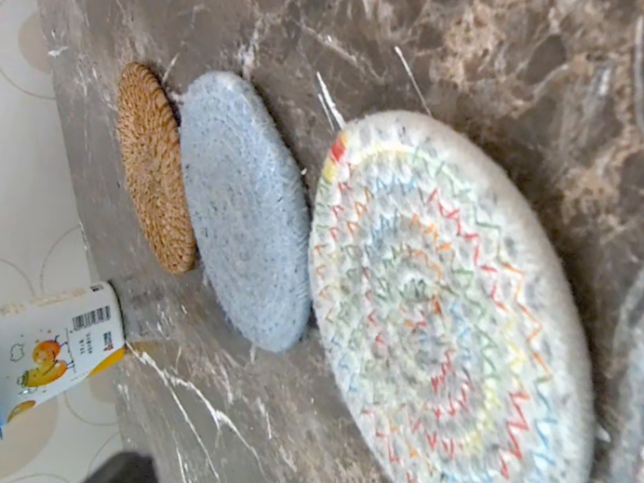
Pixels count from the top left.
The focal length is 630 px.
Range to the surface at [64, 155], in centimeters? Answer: ~66.4 cm
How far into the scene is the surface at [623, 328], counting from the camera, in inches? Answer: ~4.5 in
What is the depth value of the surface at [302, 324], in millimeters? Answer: ~231 mm
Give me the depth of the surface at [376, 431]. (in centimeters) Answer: ~19.6 cm
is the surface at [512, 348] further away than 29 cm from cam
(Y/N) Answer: N
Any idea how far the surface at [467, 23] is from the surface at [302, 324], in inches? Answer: ~5.1 in
